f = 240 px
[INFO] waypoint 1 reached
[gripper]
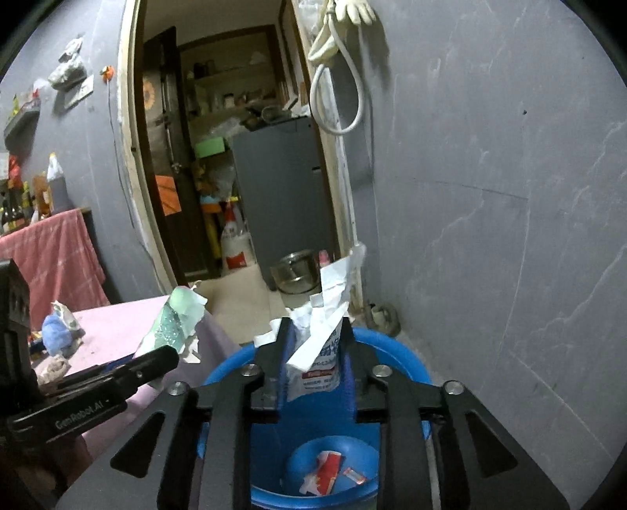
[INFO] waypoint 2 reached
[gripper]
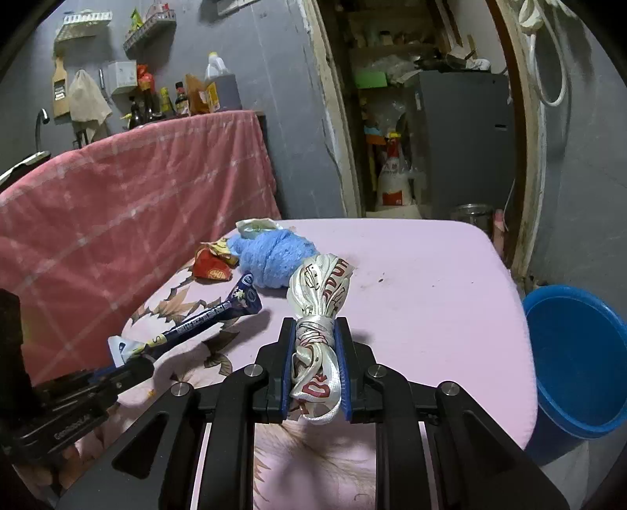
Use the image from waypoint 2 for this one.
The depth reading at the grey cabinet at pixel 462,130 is 80.8 centimeters.
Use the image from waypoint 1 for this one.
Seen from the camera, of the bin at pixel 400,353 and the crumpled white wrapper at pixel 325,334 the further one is the bin.
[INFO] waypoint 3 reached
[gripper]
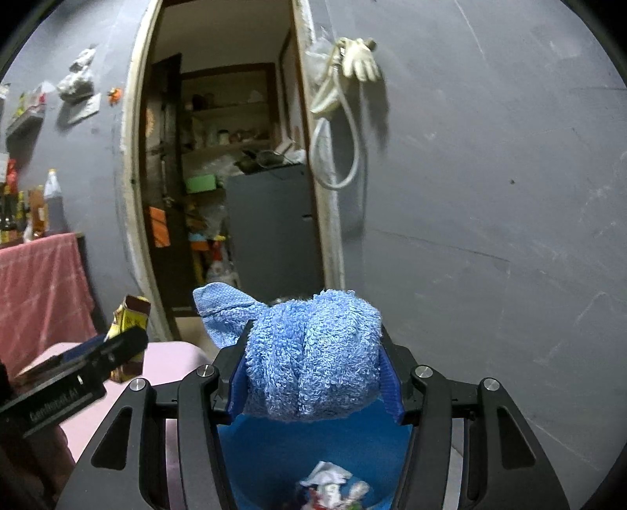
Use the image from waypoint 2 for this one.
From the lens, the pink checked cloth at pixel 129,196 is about 28.9 centimeters away.
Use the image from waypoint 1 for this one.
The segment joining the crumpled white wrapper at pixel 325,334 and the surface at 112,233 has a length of 93.9 centimeters.
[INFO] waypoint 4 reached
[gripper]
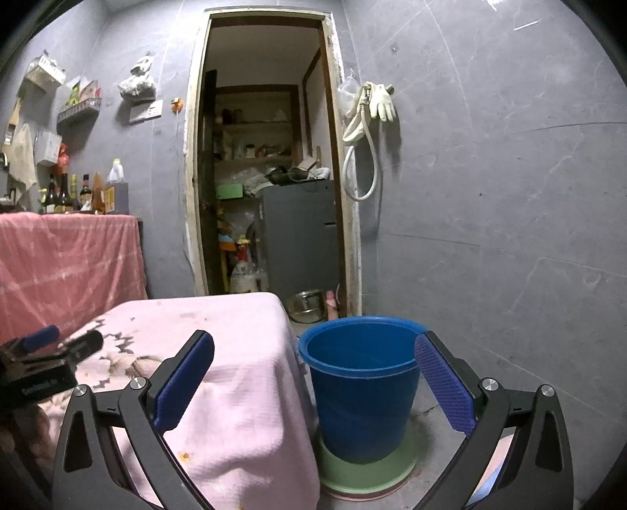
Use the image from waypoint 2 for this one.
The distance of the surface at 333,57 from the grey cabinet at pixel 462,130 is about 66.1 centimeters.
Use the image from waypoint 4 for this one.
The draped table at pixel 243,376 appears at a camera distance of 25.9 centimeters.
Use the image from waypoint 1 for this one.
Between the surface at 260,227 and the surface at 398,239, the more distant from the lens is the surface at 260,227.
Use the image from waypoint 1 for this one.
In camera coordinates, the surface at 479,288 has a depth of 41.9 centimeters.
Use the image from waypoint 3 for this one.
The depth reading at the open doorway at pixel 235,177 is 107.3 centimeters.
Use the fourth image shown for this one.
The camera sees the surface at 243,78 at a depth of 177.2 centimeters.
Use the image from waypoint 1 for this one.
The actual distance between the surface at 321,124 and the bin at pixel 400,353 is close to 62.9 centimeters.
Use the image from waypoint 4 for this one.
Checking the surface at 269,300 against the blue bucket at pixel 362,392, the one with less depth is the blue bucket at pixel 362,392.
